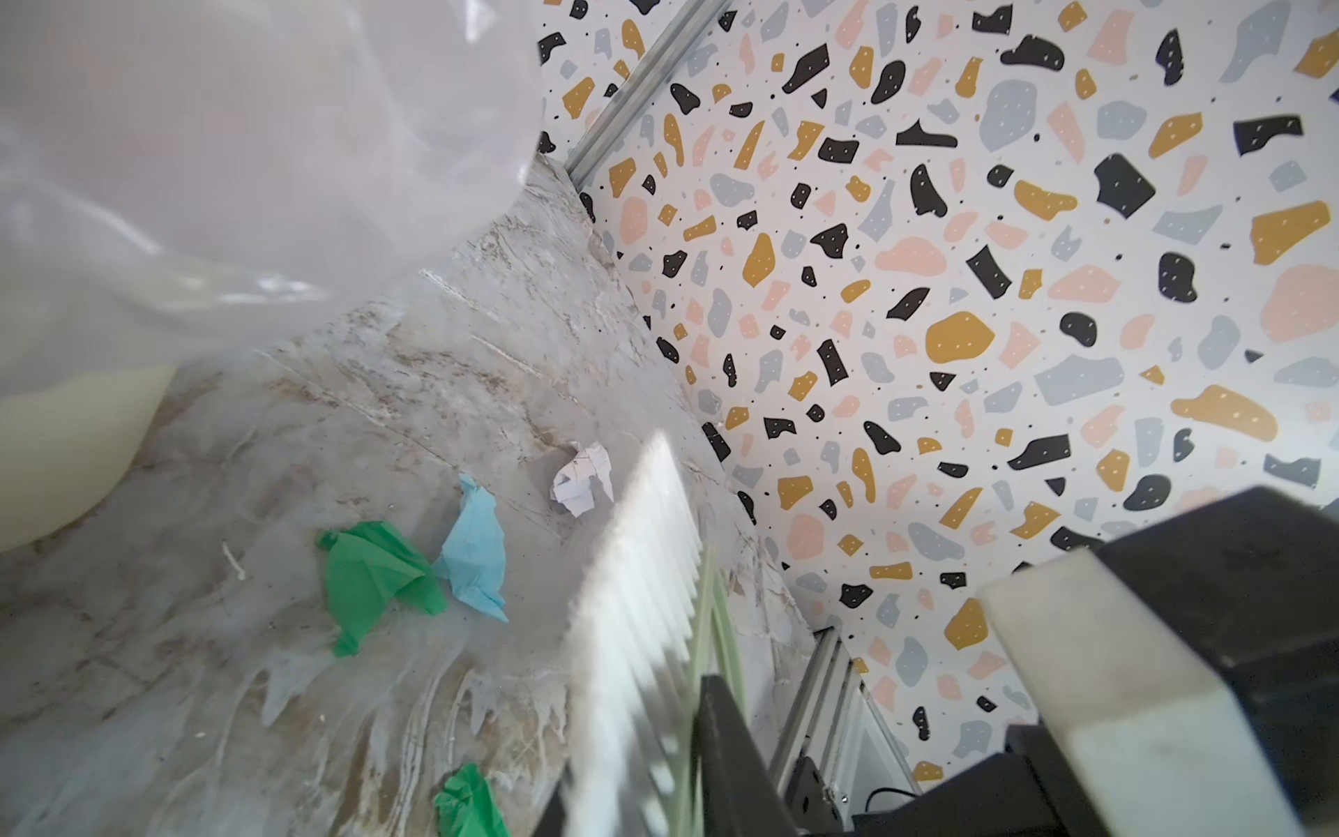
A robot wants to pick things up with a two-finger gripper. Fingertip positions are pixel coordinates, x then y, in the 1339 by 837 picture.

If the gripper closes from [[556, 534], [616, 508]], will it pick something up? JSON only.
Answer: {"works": false, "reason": "slips"}

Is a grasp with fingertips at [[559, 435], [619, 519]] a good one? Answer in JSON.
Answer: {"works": true}

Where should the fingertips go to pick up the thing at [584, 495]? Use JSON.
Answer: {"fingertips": [[542, 465], [606, 505]]}

